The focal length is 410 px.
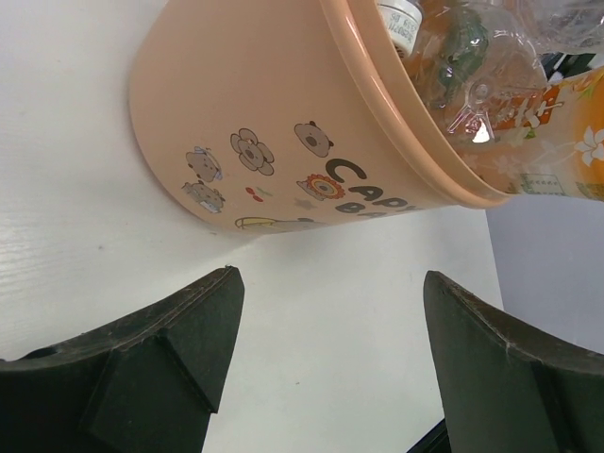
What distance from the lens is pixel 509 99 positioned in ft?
0.583

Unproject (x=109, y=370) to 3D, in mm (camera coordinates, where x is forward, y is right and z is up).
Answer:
(71, -32, -24)

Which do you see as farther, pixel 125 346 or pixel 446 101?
pixel 446 101

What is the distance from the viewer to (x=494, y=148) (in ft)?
0.613

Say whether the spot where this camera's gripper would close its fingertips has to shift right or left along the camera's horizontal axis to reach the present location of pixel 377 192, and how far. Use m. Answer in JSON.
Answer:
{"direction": "right", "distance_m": 0.031}

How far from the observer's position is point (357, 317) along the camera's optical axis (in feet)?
1.573

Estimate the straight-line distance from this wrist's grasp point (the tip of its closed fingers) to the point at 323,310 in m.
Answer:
0.306

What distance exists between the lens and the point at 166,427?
0.092 m

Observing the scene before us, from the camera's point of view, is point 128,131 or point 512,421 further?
point 128,131

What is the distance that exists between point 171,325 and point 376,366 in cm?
43.8

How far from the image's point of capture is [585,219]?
2.306ft

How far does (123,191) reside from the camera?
327mm

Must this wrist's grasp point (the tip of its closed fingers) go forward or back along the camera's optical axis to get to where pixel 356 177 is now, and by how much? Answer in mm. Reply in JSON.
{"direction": "forward", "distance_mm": 65}

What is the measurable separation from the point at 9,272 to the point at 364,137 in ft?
0.783

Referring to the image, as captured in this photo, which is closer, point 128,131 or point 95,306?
point 95,306

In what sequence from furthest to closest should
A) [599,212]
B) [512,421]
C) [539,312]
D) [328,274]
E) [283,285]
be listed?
[539,312] → [599,212] → [328,274] → [283,285] → [512,421]

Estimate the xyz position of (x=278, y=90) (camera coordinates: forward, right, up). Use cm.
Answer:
(19.8, -1.1, 6.5)

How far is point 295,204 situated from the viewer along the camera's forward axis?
0.261 meters

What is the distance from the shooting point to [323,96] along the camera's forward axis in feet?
0.598

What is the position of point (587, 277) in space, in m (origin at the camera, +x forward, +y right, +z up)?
(0.710, 0.535, -0.096)

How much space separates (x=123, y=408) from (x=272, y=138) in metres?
0.166

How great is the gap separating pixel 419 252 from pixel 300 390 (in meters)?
0.283

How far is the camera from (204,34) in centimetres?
22.5

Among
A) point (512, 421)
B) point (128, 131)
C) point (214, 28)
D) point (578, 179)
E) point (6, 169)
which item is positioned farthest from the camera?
point (128, 131)

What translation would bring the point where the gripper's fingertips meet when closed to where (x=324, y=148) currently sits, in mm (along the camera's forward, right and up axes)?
(57, 0, 57)

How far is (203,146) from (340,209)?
9.3cm

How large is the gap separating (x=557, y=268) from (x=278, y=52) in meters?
0.767
